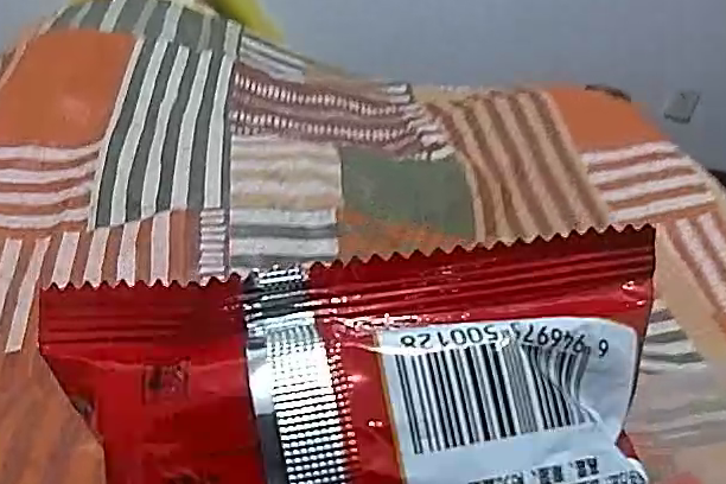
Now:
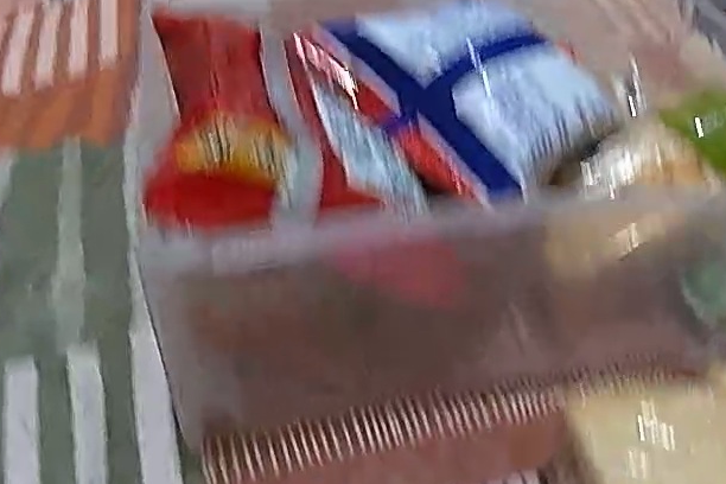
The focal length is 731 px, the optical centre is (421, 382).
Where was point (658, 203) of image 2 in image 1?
out of view
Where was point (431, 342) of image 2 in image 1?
out of view
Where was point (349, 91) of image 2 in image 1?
out of view
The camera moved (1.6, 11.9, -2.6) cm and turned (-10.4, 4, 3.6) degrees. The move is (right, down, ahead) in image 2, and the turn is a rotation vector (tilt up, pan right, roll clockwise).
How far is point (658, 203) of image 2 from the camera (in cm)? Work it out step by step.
In image 1: out of view, so can't triangulate
Depth by eye ≈ 18.1 cm
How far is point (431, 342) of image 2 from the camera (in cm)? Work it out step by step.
In image 1: out of view, so can't triangulate
Depth by eye ≈ 20.3 cm
